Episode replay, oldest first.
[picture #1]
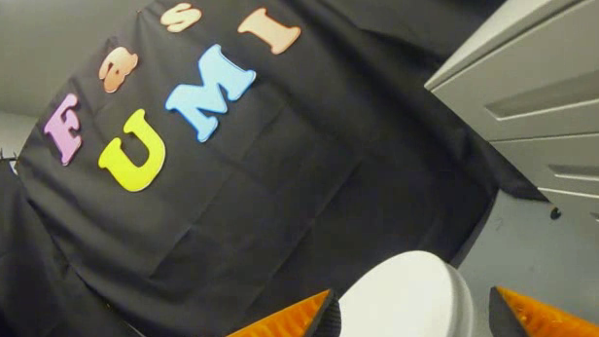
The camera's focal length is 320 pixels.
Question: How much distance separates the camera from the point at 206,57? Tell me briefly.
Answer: The depth is 1.37m.

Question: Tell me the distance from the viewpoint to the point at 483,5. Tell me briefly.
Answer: About 0.68m from the camera.

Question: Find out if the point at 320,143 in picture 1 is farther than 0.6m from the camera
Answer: Yes.

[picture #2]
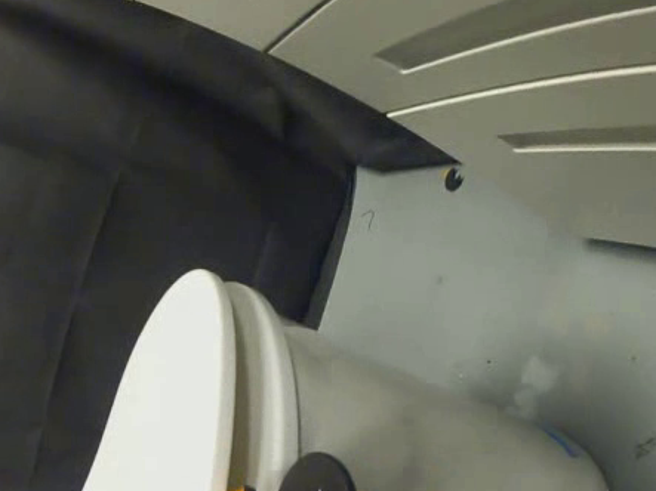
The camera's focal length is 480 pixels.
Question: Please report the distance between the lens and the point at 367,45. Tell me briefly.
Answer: Roughly 0.27m.

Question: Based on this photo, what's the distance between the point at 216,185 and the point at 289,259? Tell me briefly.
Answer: Around 0.26m.

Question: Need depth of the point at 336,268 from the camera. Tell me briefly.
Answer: That's 1.09m.

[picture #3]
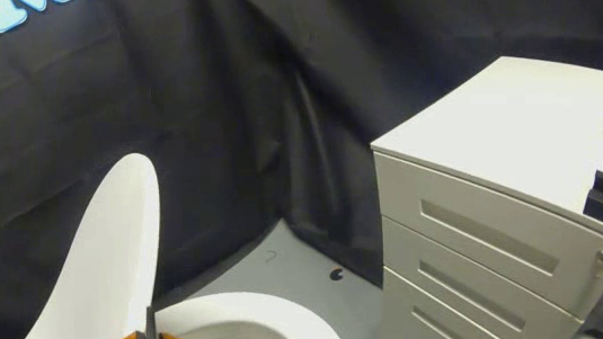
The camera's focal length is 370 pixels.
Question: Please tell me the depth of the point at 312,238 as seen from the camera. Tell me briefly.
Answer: Maybe 1.24m.

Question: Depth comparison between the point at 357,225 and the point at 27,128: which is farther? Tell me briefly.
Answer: That's the point at 357,225.

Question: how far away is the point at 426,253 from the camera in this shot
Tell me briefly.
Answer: The point at 426,253 sits about 0.52m away.

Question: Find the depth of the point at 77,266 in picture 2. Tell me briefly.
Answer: I'd say 0.96m.

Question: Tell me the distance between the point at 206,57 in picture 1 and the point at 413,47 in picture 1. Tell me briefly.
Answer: Close to 0.93m.

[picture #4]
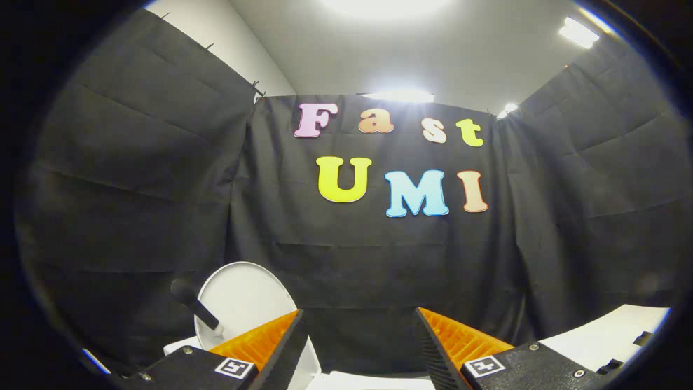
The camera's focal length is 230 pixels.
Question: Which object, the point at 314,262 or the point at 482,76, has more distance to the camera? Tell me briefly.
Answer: The point at 482,76 is farther.

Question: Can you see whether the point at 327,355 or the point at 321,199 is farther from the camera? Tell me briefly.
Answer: Probably the point at 321,199.

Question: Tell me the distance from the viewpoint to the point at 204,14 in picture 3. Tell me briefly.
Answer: It's about 1.16m away.

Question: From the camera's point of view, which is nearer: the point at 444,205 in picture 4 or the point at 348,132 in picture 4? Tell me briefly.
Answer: The point at 444,205 in picture 4 is closer.

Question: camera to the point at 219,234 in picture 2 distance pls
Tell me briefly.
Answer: It's about 1.08m away.

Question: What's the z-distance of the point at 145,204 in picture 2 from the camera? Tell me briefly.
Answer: 1.02m, roughly.

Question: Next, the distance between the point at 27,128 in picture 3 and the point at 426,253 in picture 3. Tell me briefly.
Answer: Around 1.04m, point to point.

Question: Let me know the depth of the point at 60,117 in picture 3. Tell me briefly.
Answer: 0.89m, roughly.

